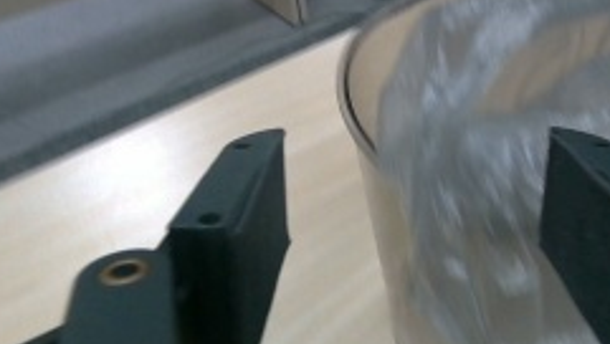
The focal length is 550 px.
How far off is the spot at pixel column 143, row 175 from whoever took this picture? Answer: 42 centimetres
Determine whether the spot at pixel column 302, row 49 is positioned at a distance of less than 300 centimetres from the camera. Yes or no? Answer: yes
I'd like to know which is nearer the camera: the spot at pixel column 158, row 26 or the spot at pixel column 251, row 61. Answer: the spot at pixel column 251, row 61
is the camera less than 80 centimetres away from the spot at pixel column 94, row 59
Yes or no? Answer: no
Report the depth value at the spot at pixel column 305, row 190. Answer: 38 centimetres
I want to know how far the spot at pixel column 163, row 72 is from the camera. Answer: 179 centimetres
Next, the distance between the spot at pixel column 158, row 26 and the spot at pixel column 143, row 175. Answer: 175 centimetres
